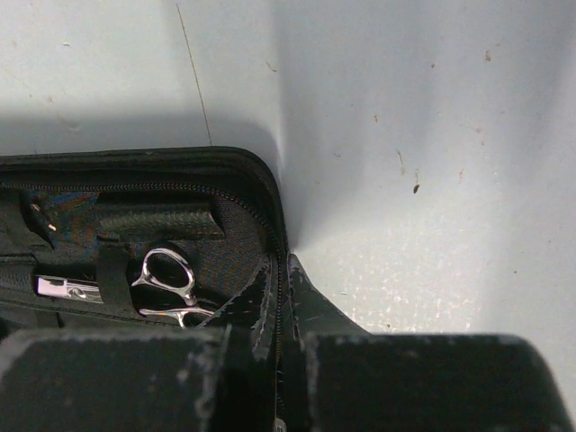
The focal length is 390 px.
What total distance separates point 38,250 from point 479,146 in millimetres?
200

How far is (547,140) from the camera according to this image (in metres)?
0.109

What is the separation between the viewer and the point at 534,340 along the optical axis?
140mm

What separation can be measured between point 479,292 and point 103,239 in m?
0.154

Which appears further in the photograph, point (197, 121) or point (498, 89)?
point (197, 121)

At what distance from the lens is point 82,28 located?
0.455 feet

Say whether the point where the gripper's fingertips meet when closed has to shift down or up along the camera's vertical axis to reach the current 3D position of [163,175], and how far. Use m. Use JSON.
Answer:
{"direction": "up", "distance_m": 0.033}

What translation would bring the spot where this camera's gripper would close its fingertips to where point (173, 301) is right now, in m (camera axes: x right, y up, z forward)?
(-0.050, -0.021, 0.026)

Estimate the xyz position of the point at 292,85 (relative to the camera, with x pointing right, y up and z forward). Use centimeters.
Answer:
(0.1, 4.2, 12.4)

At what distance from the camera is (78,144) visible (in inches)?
6.53

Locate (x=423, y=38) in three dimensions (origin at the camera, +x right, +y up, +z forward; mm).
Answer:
(37, 49, 107)

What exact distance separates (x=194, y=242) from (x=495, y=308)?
115mm

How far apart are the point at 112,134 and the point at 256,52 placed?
0.240 ft

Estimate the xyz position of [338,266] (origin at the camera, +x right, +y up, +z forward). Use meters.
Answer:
(0.020, -0.020, 0.153)

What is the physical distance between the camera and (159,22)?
0.128 m

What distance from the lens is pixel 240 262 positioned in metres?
0.156

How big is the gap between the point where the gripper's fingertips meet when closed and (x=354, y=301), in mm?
35

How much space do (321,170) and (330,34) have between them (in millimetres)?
43

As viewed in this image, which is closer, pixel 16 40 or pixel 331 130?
pixel 331 130

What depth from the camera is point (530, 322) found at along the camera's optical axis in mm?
137

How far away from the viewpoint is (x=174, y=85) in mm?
138

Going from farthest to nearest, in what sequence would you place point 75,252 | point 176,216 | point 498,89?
point 75,252 → point 176,216 → point 498,89

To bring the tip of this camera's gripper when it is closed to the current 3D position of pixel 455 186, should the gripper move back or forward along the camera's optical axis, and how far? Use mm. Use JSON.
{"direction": "back", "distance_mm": 26}

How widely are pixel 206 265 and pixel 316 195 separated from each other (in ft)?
0.184

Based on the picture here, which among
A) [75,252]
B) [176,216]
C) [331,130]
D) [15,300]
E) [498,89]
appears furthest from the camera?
[15,300]

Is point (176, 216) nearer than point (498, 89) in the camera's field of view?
No

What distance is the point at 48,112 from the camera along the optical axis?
163 mm
